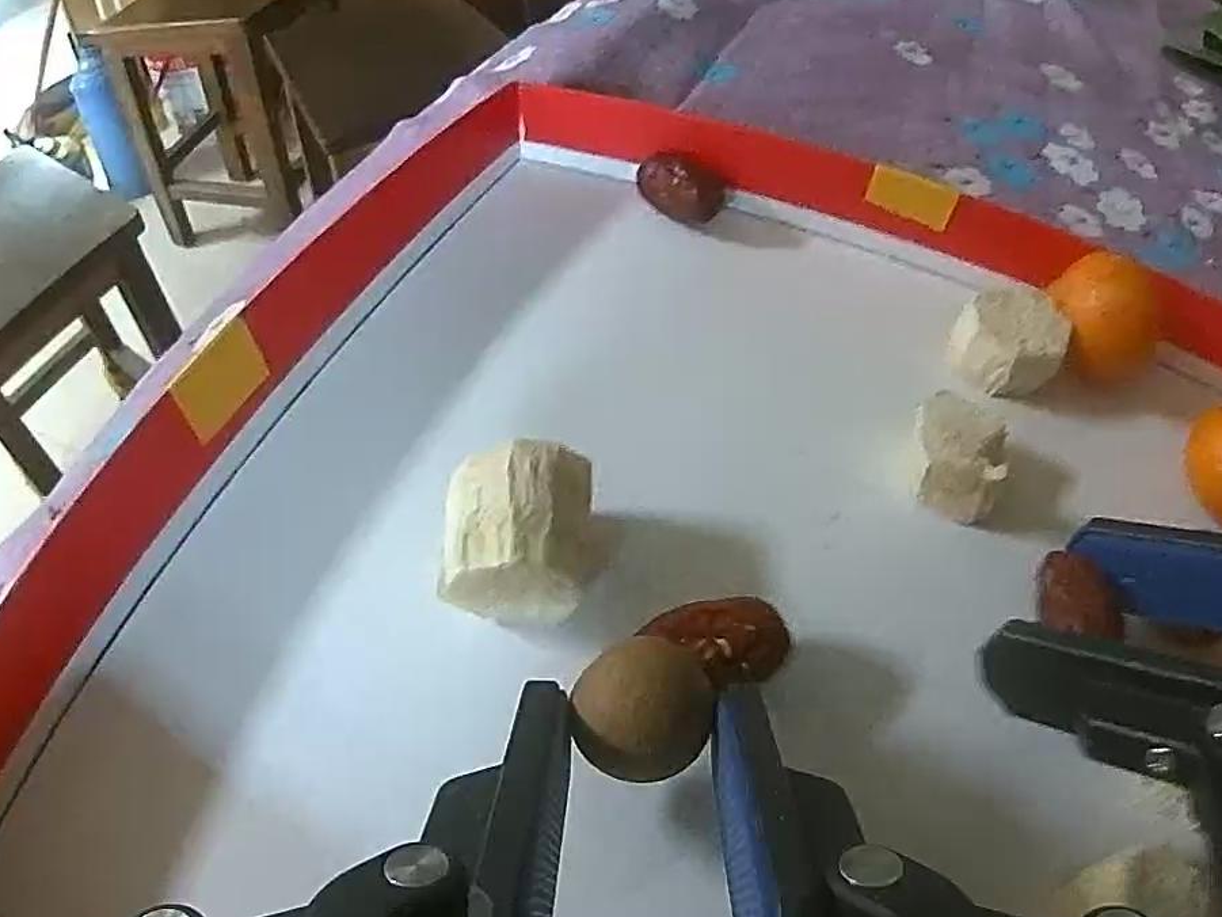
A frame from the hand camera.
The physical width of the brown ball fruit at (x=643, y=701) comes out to 2 centimeters.
